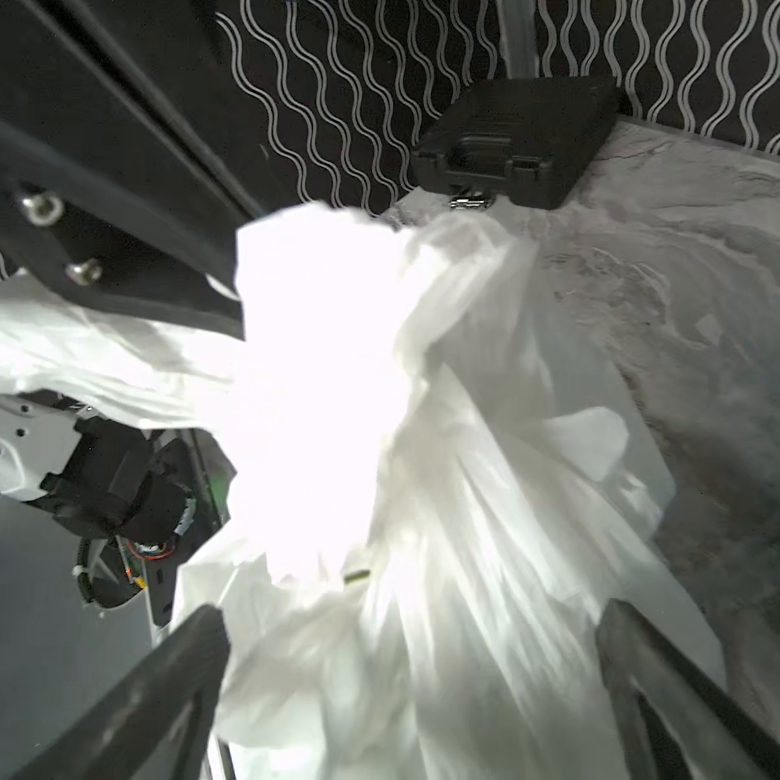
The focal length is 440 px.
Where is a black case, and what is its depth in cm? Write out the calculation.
Location: (514, 148)
Endpoints: (418, 142), (605, 142)
Span in pixels = 605 - 418 = 187 px
Real span ≈ 25.9 cm
Depth = focal length * real span / span in pixels = 440 * 25.9 / 187 = 60.9 cm
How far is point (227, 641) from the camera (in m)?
0.096
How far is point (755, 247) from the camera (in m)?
0.440
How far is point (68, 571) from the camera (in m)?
0.480
